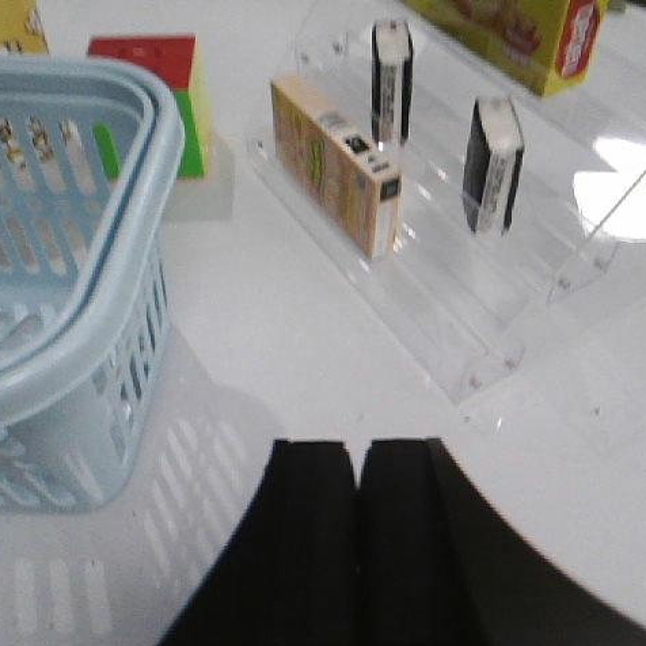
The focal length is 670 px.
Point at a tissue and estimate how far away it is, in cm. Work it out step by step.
Location: (493, 163)
Edge pixels: (483, 229), (503, 97)
Apparent span = √((503 - 483)² + (229 - 97)²) = 134 px
Actual span ≈ 8.3 cm
Distance from the camera = focal length × actual span / apparent span = 670 × 8.3 / 134 = 41.5 cm
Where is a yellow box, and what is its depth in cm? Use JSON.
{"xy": [527, 33], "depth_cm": 41.8}
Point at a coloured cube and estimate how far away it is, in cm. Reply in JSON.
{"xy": [178, 65], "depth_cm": 54.3}
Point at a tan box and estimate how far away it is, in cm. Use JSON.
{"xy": [338, 168], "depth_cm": 50.5}
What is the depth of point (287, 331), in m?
0.488
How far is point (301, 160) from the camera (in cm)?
55.6
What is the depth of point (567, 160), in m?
0.621
